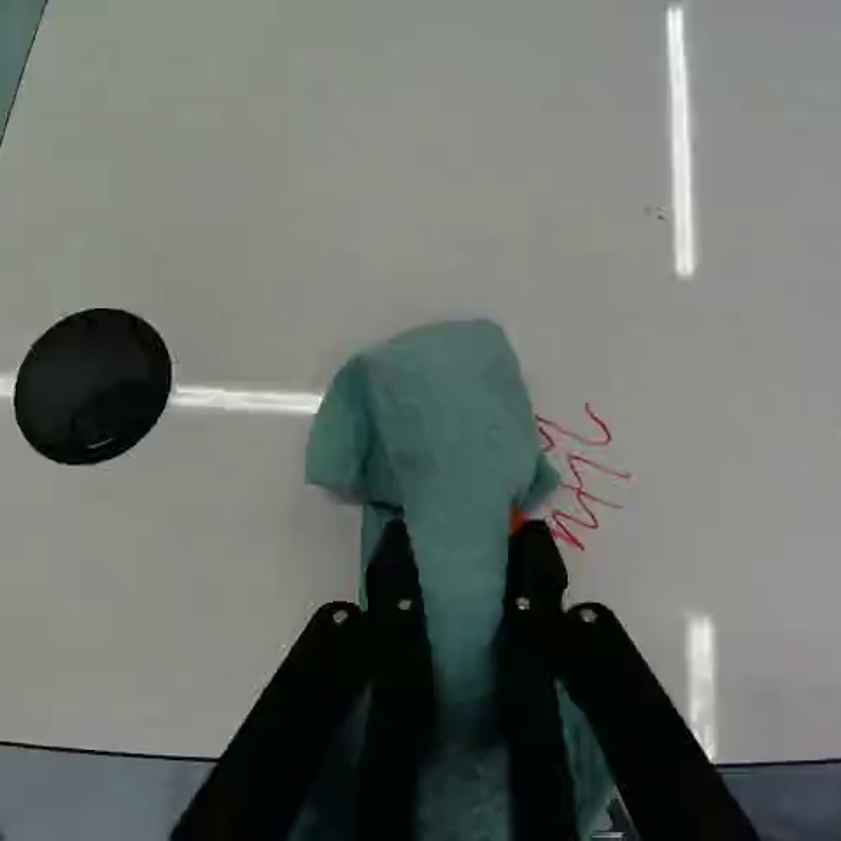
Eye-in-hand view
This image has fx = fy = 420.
distance between the red scribble at (586,475) and the black disc at (91,388) (cm): 25.1
width across the black disc at (91,388) (cm): 8.1
lens-to-black disc at (91,388) distance (cm): 20.8
depth to the green towel at (445,403) (cm): 17.2
